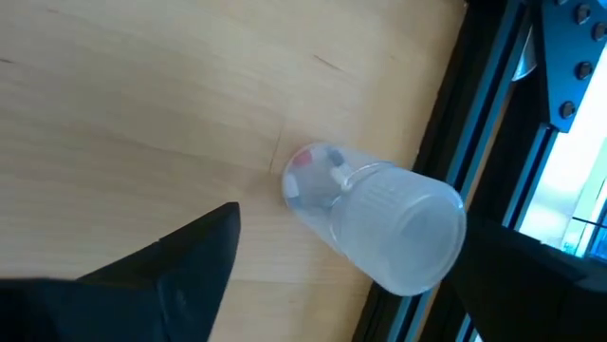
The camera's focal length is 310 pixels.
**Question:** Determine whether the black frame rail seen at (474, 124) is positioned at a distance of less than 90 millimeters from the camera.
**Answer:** No.

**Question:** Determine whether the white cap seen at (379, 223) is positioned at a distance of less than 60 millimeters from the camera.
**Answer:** No.

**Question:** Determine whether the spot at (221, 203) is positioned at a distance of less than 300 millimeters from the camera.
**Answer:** Yes.

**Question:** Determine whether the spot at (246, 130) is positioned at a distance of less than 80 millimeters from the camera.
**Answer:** No.

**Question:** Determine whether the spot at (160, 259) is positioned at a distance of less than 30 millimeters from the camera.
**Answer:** No.

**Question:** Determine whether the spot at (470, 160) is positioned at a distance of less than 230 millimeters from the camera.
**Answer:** Yes.

